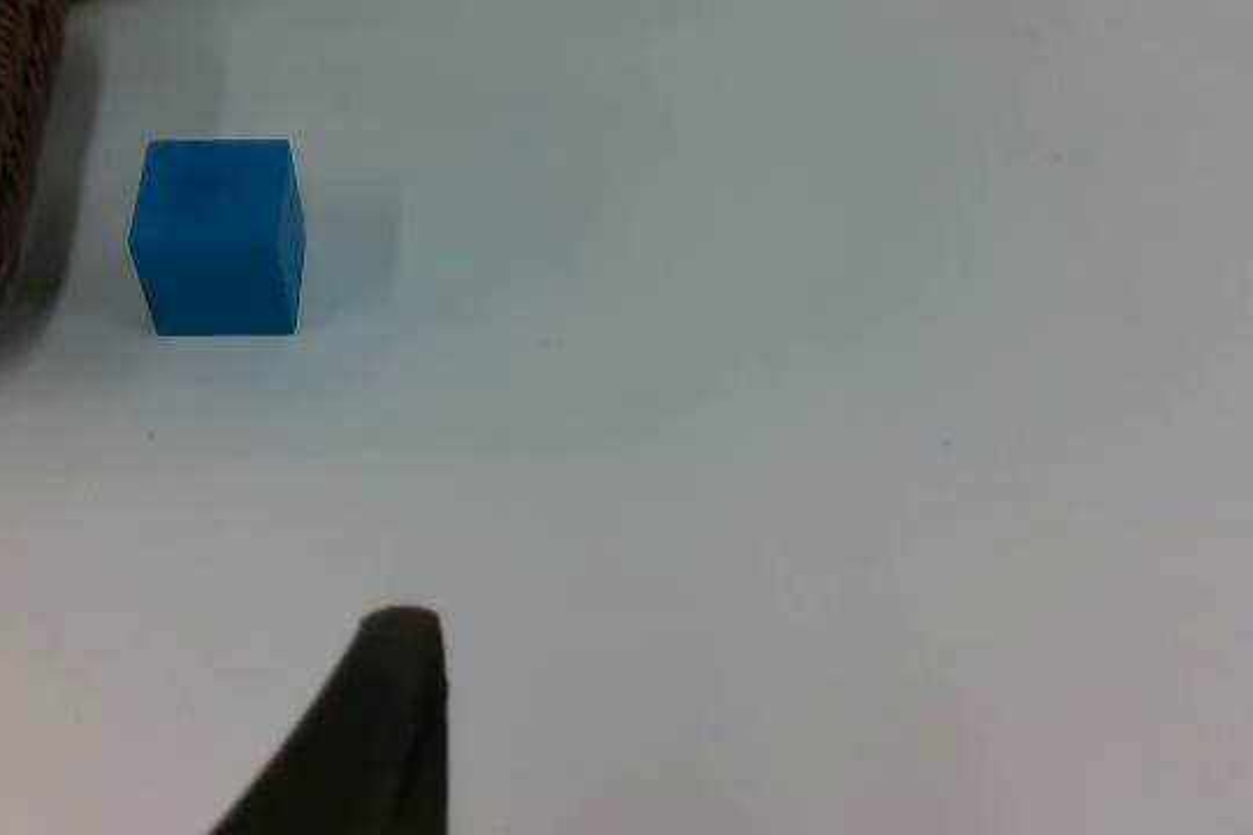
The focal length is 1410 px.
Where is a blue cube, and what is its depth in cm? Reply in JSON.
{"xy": [219, 214], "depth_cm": 46.9}
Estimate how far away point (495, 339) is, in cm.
49.8
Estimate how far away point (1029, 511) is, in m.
0.452
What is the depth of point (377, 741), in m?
0.089
